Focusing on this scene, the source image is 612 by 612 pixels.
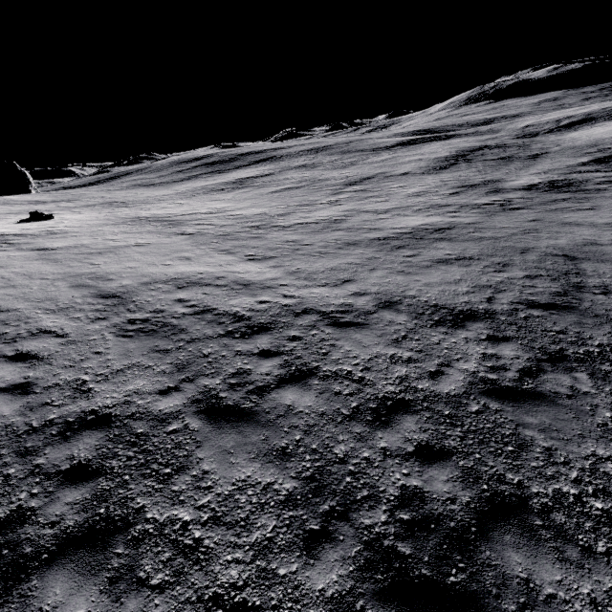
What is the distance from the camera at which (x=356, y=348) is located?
776cm

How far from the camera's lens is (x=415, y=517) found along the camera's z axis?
4496 mm

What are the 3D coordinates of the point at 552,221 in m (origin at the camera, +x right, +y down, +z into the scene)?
(11.67, -4.01, 14.50)

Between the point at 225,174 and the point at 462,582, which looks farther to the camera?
the point at 225,174

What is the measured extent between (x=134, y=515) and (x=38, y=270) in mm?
11931

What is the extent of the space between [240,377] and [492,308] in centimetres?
741

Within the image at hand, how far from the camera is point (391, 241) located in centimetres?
1442

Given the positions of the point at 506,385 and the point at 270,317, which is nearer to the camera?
the point at 506,385

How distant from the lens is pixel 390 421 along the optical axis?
5848 millimetres

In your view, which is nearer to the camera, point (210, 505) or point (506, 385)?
point (210, 505)

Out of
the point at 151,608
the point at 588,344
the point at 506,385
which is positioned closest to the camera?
the point at 151,608

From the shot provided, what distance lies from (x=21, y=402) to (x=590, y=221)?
21.1 meters

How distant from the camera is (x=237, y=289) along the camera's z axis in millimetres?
10844

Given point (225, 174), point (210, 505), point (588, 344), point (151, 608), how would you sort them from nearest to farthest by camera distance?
point (151, 608), point (210, 505), point (588, 344), point (225, 174)

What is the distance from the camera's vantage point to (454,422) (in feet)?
19.0

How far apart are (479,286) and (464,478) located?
697 cm

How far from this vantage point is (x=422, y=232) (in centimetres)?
1503

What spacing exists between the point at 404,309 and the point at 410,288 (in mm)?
1382

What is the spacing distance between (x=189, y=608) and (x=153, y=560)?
79 centimetres

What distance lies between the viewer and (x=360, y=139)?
75125 millimetres

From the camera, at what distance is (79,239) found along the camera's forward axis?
1706cm

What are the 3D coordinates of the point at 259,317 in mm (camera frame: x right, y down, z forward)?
(-1377, 355, 9086)

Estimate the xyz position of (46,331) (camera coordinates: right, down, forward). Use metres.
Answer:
(-7.07, 0.69, 8.34)
